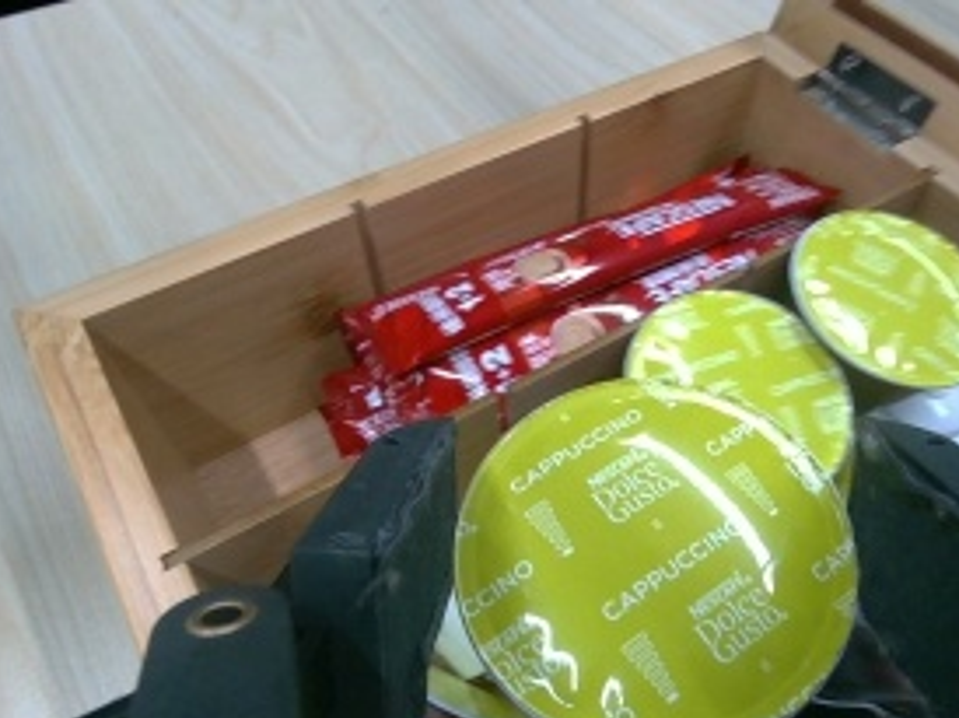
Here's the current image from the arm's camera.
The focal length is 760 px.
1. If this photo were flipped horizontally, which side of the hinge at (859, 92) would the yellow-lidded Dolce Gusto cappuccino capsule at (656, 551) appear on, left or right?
right
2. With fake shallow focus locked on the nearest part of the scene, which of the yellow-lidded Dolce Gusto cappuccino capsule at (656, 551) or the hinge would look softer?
the hinge
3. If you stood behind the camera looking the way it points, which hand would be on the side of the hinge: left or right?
right
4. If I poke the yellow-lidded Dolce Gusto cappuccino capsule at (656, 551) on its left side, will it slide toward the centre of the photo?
no
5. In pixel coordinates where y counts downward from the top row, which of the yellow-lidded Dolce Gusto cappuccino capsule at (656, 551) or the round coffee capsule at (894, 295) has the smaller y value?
the round coffee capsule
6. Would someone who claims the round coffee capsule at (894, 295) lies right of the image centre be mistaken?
no
